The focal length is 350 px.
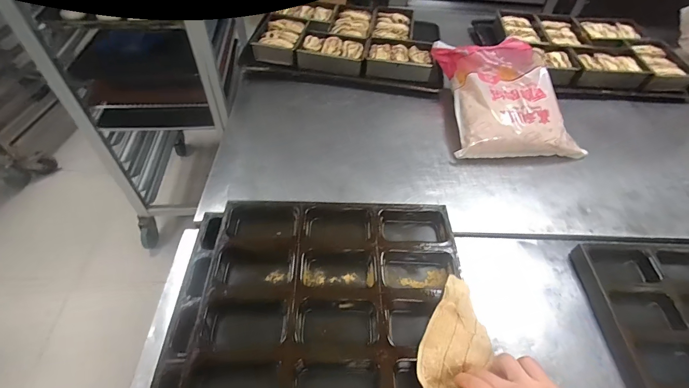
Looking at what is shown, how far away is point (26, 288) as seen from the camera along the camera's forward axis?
1.820 metres

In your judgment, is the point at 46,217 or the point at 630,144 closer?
the point at 630,144

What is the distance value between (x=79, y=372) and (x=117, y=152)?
3.372 feet

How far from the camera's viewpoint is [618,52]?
1.030 metres

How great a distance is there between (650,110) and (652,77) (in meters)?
0.125

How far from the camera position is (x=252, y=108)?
90.6 cm

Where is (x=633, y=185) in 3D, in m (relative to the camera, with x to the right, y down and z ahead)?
(0.648, -0.018, 0.785)

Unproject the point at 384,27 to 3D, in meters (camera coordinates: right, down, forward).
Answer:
(0.125, -0.519, 1.088)

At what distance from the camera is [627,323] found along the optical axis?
0.630m

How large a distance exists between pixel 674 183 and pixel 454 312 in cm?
67.4

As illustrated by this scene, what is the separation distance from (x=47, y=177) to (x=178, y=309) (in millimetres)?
1794

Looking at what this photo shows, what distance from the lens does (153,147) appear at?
1.450m

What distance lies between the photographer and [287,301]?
512 mm

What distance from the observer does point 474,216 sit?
72.5 centimetres

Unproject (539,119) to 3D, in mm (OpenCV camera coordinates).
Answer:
(442, -170, 792)

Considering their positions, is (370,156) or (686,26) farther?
(686,26)

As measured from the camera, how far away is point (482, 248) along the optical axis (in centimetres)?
70.3

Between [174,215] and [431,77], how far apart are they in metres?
1.234

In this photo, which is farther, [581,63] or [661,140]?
[581,63]

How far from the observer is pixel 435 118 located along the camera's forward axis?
0.875 metres

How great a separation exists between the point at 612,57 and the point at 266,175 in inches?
41.33

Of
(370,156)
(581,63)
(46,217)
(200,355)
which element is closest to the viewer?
(200,355)

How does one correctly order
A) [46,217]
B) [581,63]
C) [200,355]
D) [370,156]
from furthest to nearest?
[46,217]
[581,63]
[370,156]
[200,355]
